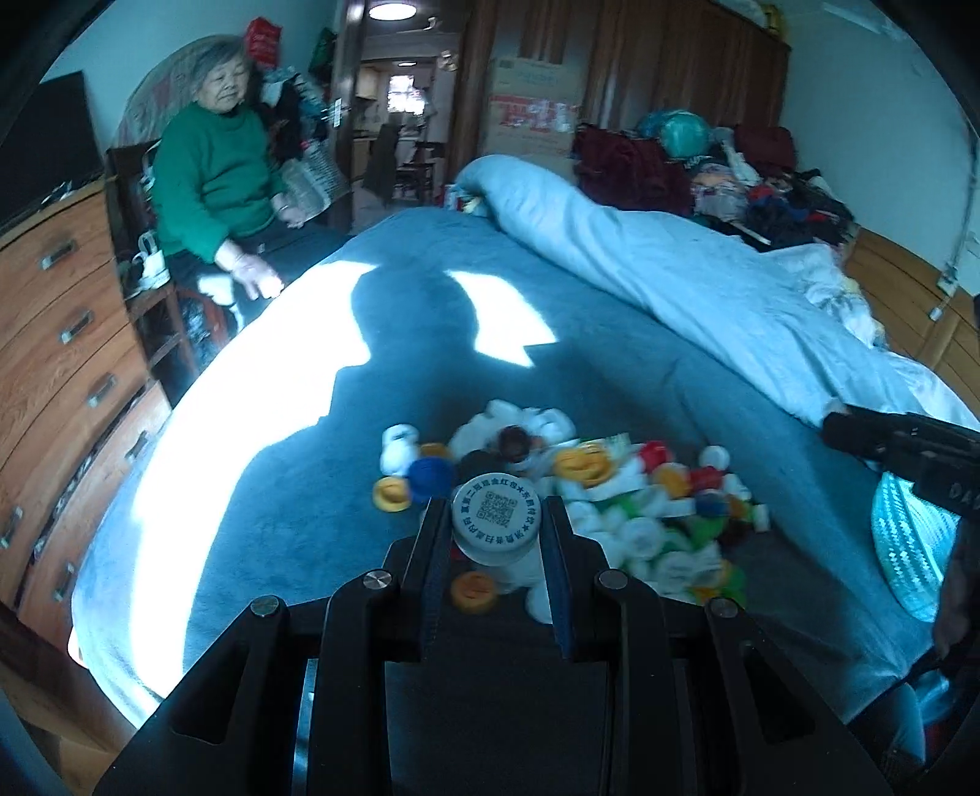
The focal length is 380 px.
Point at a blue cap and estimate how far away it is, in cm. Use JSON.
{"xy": [430, 474], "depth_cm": 28.8}
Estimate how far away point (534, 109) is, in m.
1.262
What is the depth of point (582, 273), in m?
0.791
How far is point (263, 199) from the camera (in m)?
0.831
